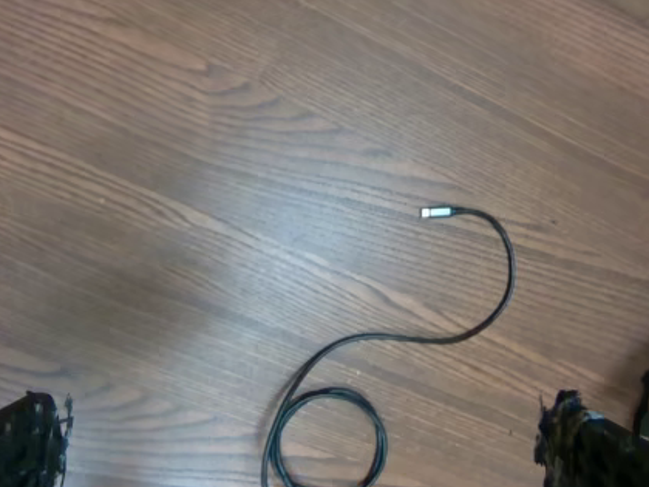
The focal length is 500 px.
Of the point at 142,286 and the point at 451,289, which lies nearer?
the point at 142,286

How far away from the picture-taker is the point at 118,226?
417 millimetres

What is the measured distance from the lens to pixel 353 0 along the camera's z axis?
47.1cm

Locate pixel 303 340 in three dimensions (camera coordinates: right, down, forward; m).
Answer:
(-0.019, 0.089, 0.457)

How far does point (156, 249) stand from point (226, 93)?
14.9 centimetres

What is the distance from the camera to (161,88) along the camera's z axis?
0.426 meters

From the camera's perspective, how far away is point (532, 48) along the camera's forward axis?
521 mm

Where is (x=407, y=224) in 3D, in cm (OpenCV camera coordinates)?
(7.8, -1.8, 48.4)

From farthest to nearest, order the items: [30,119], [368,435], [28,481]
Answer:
[368,435]
[30,119]
[28,481]

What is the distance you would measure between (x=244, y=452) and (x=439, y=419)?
0.190m

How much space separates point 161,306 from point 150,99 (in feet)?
0.581

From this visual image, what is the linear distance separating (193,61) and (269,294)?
0.705 ft

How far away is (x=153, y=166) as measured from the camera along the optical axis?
0.424m

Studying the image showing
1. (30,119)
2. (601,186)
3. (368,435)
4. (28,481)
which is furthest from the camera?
(601,186)

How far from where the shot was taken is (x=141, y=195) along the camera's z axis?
0.421 metres

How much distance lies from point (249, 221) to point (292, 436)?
0.198 m

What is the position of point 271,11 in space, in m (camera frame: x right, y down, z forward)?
(-0.048, -0.209, 0.451)

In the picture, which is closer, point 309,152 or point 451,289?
point 309,152

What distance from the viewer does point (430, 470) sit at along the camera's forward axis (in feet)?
1.605

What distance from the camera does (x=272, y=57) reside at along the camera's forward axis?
45.1 cm

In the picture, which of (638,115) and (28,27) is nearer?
(28,27)

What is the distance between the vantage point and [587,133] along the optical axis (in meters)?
0.538

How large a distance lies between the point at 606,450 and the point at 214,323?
386 millimetres
